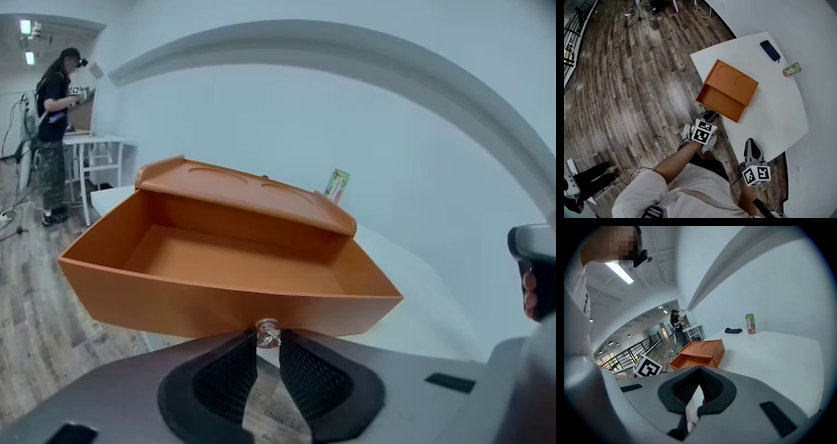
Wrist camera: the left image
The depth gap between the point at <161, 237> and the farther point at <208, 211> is 35 millimetres.
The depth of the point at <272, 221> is 201 millimetres.
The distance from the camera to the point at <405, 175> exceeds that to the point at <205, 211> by 452 millimetres.
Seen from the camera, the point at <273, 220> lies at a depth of 200 millimetres.
